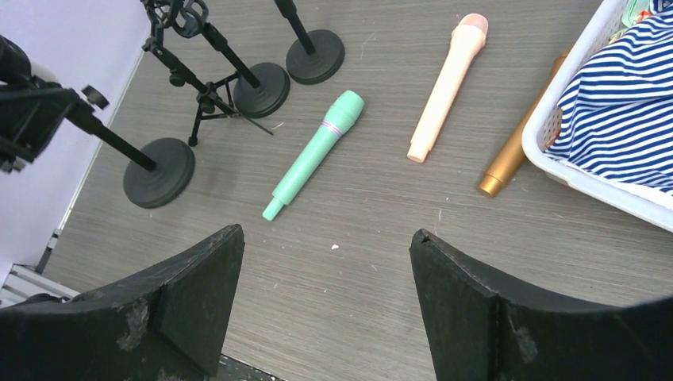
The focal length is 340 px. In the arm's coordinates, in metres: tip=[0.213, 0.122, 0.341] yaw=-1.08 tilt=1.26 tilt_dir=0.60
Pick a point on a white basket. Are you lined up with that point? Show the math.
White basket: at (543, 126)
Where the gripper would land if lowered vertically: (412, 295)
Error right in the picture ~ 0.162 m
Error up in the picture ~ 0.158 m
Picture right, in the arm's axes = (cos(yaw), sin(yaw)) = (cos(-1.08), sin(-1.08)) = (0.471, -0.882)
Picture up, in the arm's axes = (-sin(yaw), cos(yaw)) = (0.882, 0.471)
Move = error right * picture right + error up * picture up = 0.162 * (0.471, -0.882) + 0.158 * (0.882, 0.471) = (0.216, -0.068) m
Target = tip + move = (0.213, 0.122) + (0.216, -0.068) = (0.429, 0.054) m
Distance to move = sqrt(0.216**2 + (-0.068)**2) = 0.226 m
Lined up (within 0.02 m)? 0.226 >= 0.02, so no
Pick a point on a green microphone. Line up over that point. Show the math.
Green microphone: at (344, 111)
Where the gripper would land if lowered vertically: (412, 295)
Error right in the picture ~ -0.072 m
Error up in the picture ~ 0.266 m
Picture right, in the arm's axes = (cos(yaw), sin(yaw)) = (cos(-1.08), sin(-1.08)) = (0.471, -0.882)
Picture up, in the arm's axes = (-sin(yaw), cos(yaw)) = (0.882, 0.471)
Move = error right * picture right + error up * picture up = -0.072 * (0.471, -0.882) + 0.266 * (0.882, 0.471) = (0.201, 0.189) m
Target = tip + move = (0.213, 0.122) + (0.201, 0.189) = (0.414, 0.311) m
Distance to move = sqrt(0.201**2 + 0.189**2) = 0.276 m
Already lined up (within 0.02 m)? 0.276 >= 0.02, so no
